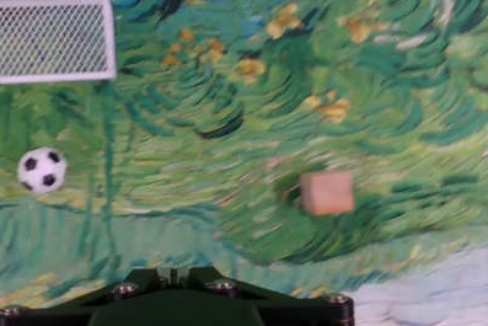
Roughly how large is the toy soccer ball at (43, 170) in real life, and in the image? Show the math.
Physical size ≈ 3.5 cm
Edges: (17, 170), (65, 170)
Apparent size = 65 − 17 = 48 px
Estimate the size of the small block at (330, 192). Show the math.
Physical size ≈ 3.9 cm
Edges: (301, 195), (351, 190)
Apparent size = √((351 − 301)² + (195 − 190)²) = 50 px
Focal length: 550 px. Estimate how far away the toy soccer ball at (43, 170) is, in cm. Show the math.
Distance = focal length × physical size / apparent size = 550 × 3.5 / 48 = 40.1 cm
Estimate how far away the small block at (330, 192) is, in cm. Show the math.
Distance = focal length × physical size / apparent size = 550 × 3.9 / 50 = 42.9 cm
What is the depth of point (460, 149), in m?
0.469
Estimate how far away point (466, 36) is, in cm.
46.7
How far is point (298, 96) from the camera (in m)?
0.458
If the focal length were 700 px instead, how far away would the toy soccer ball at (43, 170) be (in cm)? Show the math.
Distance = focal length × physical size / apparent size = 700 × 3.5 / 48 = 51.0 cm
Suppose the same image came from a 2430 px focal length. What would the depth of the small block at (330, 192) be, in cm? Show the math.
Distance = focal length × physical size / apparent size = 2430 × 3.9 / 50 = 189.5 cm
